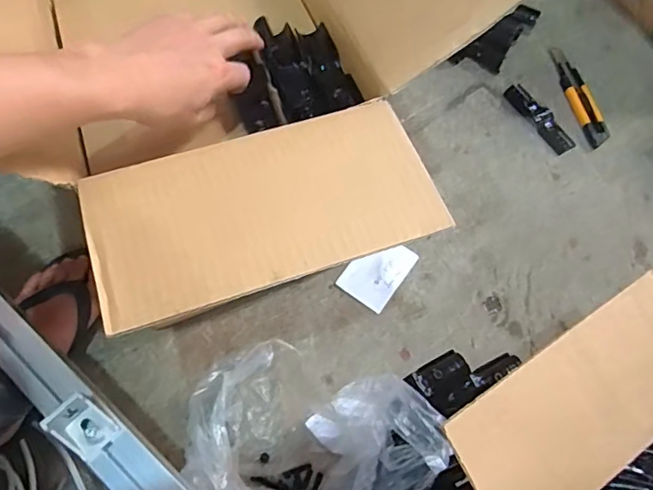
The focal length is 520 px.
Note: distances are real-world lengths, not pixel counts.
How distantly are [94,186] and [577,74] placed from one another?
0.740 meters

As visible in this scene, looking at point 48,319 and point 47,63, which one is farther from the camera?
point 48,319

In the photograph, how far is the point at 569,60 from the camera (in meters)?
0.832

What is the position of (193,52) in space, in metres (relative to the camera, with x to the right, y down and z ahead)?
(-0.109, -0.157, 0.428)

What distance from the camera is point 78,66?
0.363 meters

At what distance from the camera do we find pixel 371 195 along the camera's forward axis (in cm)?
40.8

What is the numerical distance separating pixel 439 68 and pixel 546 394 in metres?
0.562

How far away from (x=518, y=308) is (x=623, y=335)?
0.651ft

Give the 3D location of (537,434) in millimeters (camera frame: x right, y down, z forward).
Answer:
(175, 158, 435)

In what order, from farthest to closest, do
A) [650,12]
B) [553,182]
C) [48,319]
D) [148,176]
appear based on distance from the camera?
[650,12], [553,182], [48,319], [148,176]

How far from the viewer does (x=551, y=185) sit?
2.438ft

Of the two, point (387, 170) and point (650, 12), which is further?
point (650, 12)

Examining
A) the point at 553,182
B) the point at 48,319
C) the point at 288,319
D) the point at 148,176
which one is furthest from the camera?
the point at 553,182

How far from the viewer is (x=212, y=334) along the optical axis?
63.9cm

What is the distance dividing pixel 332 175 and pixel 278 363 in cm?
28.9

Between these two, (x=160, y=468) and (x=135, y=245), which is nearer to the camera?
(x=135, y=245)

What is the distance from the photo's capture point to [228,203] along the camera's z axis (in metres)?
0.403

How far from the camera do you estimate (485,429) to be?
0.418m

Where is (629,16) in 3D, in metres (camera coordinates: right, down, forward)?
(0.506, -0.382, 0.876)

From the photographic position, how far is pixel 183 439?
58.3 centimetres

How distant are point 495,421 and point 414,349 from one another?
218 millimetres

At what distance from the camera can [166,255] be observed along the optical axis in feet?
1.250

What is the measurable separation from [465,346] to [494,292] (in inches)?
3.31
